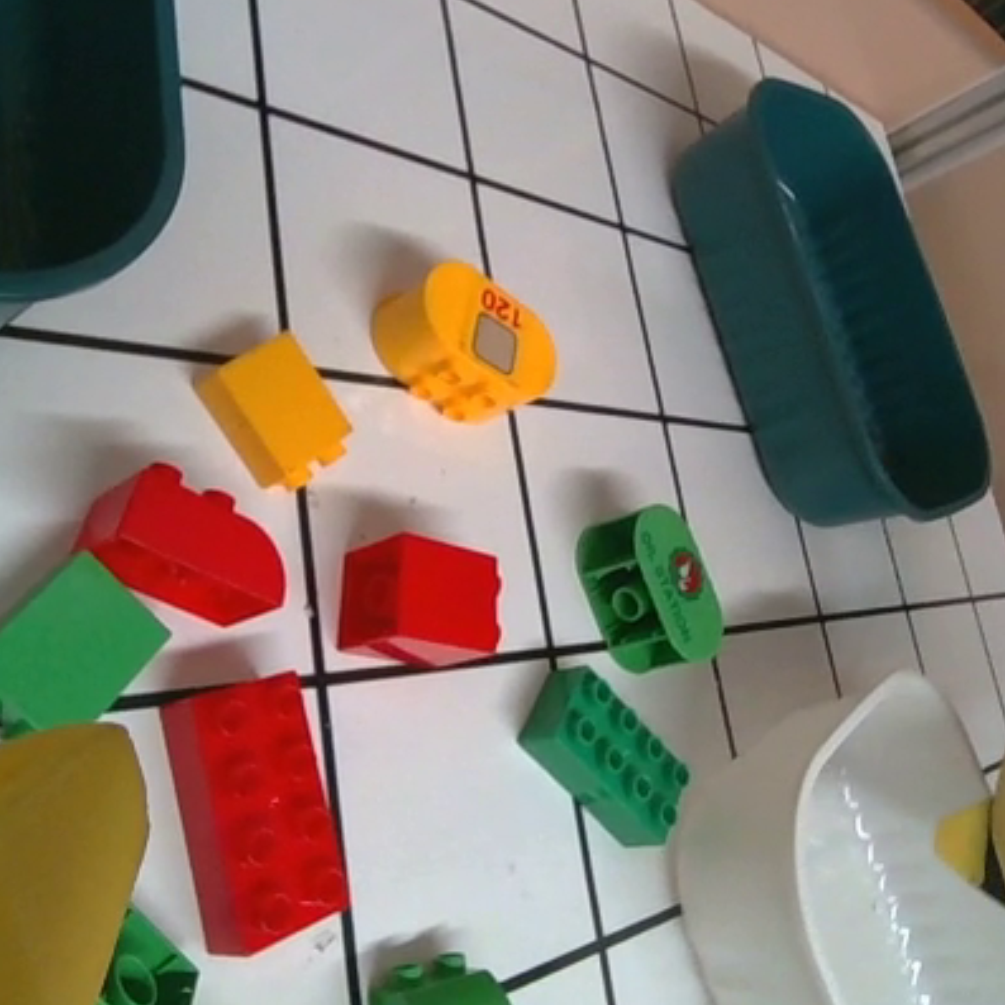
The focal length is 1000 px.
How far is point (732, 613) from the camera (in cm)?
46.0
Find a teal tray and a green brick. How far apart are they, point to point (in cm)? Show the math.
Teal tray: pixel (859, 449), depth ~ 46.8 cm
Green brick: pixel (586, 735), depth ~ 34.4 cm
Difference in the image plane ~ 16.2 cm
Depth difference = 46.8 - 34.4 = 12.4 cm
Total distance = sqrt(difference in the image plane**2 + depth difference**2) = sqrt(16.2**2 + 12.4**2) = 20.4 cm
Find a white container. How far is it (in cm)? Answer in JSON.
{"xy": [839, 867], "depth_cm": 43.0}
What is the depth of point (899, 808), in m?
0.42
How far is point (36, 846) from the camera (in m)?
0.08
